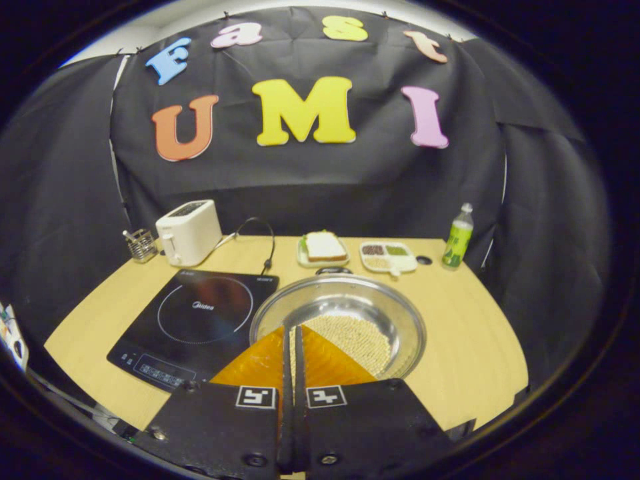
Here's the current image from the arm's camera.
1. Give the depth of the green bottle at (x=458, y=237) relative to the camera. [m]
around 0.500 metres
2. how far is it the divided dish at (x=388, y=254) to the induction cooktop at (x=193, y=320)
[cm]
around 54.4 centimetres
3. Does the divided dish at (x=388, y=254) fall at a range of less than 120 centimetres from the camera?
yes
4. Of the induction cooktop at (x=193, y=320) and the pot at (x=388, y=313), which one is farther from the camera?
the pot
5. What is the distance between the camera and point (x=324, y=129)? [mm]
around 700 millimetres
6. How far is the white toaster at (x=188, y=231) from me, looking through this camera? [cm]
around 50.3 centimetres
